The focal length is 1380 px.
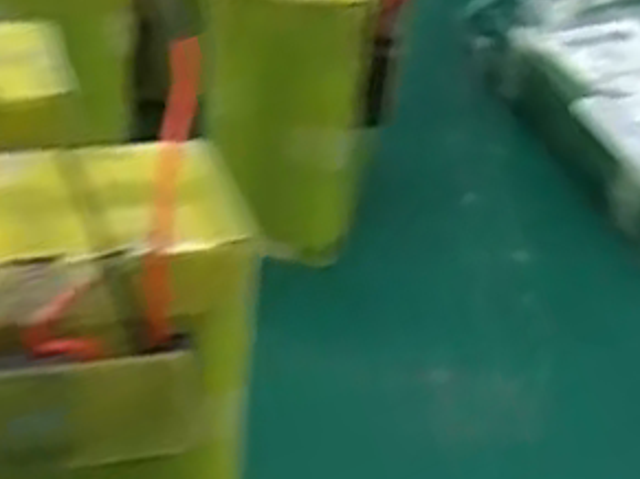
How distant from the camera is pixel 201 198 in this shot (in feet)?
1.504

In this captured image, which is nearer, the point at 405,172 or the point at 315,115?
the point at 315,115

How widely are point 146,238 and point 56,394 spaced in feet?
0.193

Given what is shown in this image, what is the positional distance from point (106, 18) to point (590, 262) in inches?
10.57

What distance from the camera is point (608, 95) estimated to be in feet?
2.583

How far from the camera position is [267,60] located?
2.110ft

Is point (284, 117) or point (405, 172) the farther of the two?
point (405, 172)

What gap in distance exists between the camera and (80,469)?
0.460 metres

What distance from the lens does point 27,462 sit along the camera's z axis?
454 millimetres

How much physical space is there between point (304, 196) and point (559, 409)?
0.163m

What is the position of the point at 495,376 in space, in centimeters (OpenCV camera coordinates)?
(7.7, 6.0, 61.4)

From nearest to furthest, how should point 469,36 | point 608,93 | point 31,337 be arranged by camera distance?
point 31,337, point 608,93, point 469,36

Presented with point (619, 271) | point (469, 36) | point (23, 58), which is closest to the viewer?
point (23, 58)

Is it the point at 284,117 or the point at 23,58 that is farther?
the point at 284,117

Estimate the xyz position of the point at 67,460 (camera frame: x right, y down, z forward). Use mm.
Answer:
(-84, 73, 456)

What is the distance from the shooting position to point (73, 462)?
0.457 meters

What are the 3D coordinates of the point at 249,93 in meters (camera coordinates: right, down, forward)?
(-0.033, -0.069, 0.650)

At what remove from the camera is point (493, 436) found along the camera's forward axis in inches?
22.55

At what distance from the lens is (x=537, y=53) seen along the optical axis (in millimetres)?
839

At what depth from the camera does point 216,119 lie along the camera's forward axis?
25.81 inches

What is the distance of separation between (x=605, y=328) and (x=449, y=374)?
9.2 cm

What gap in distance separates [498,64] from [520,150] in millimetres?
100

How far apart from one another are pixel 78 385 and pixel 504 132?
44.0 centimetres
